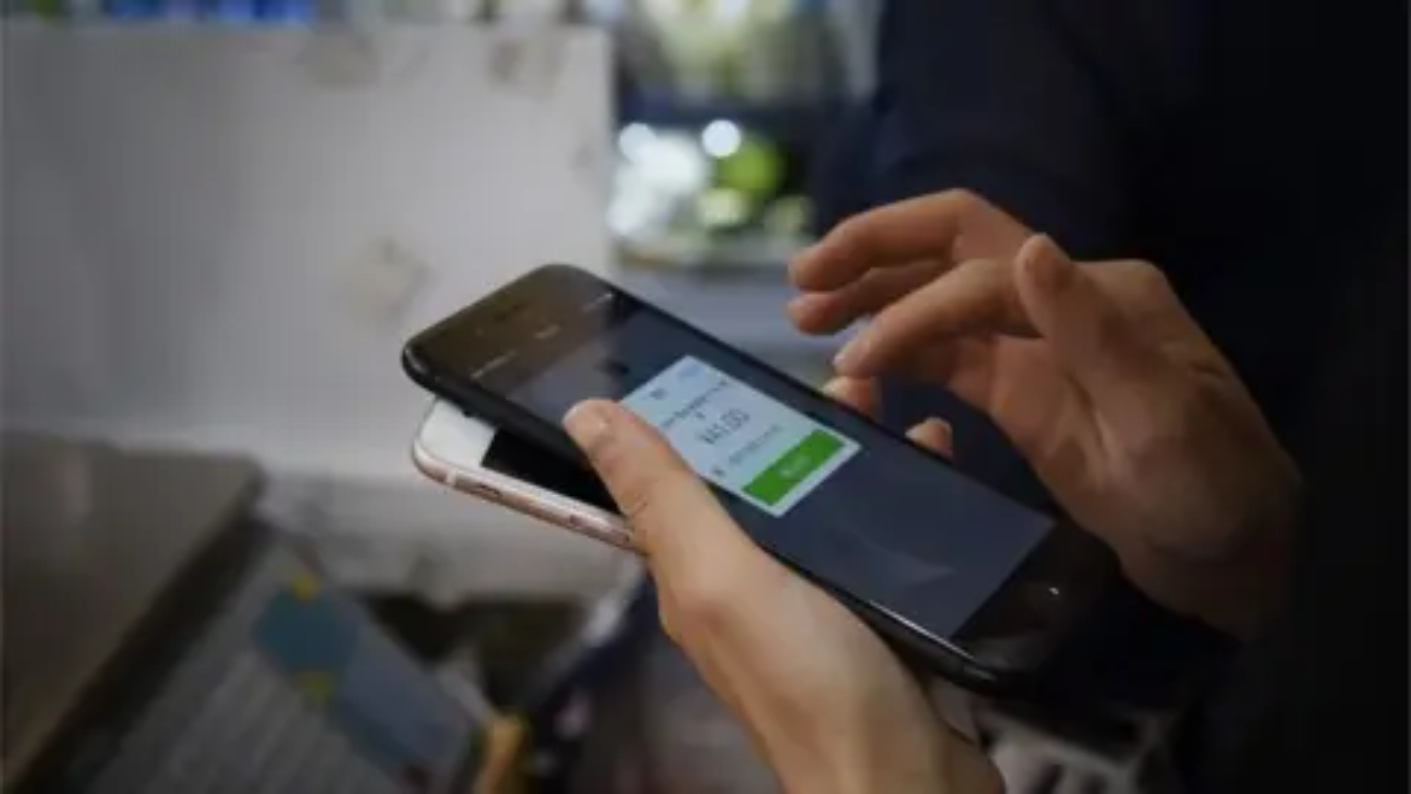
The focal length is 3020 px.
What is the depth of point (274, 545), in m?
0.841
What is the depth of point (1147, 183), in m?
0.652
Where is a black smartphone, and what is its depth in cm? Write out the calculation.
Pixel: (786, 471)
Endpoints: (468, 307), (1074, 624)
Size in the image = √((1074 - 468)² + (624 - 307)²) = 684 px
Actual size ≈ 13.0 cm
Depth = focal length · actual size / size in the image = 3020 · 13.0 / 684 = 57.4 cm
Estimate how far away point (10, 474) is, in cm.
82.1
